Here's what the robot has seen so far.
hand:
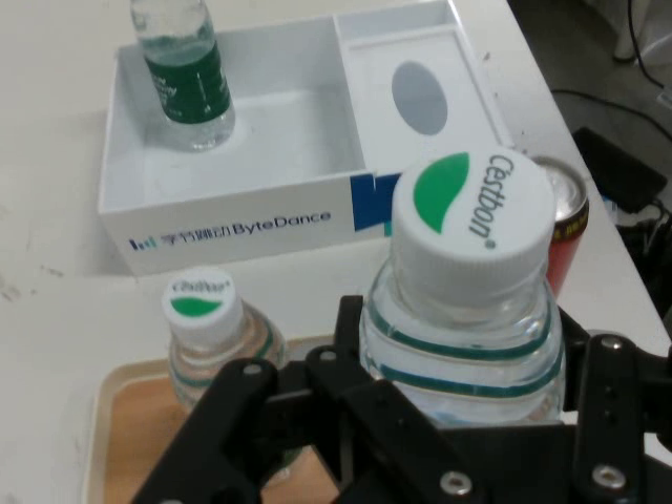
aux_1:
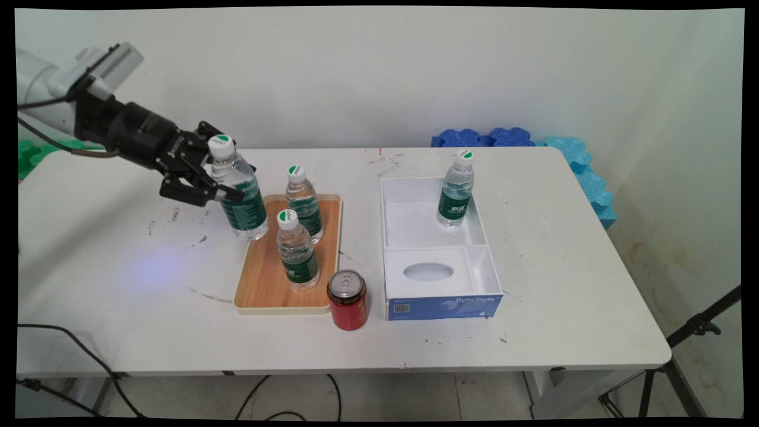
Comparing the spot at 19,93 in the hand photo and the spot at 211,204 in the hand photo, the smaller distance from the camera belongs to the spot at 211,204 in the hand photo.
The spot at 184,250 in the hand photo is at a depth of 48.6 cm.
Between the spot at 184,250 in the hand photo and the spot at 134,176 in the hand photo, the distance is 9.7 cm.
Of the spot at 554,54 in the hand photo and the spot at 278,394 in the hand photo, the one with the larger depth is the spot at 554,54 in the hand photo.
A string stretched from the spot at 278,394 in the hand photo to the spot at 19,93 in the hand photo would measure 62.7 cm.
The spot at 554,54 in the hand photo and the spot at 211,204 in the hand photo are 125.7 cm apart.
